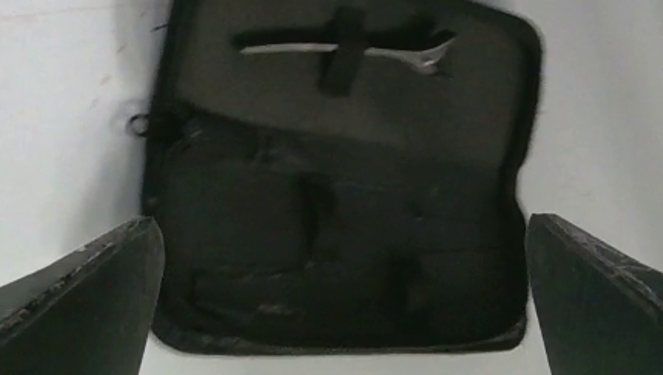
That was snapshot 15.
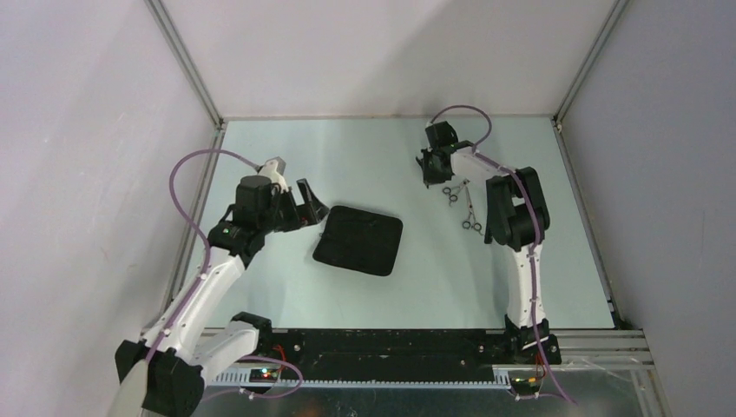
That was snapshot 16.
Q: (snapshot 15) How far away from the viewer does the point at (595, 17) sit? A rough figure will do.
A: 42 centimeters
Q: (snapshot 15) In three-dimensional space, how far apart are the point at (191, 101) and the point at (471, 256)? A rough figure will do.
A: 17 centimeters
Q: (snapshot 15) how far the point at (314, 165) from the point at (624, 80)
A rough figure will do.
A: 25 centimeters
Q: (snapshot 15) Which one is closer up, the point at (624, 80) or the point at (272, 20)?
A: the point at (272, 20)
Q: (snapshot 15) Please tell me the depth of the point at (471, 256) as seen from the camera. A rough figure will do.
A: 36 centimeters
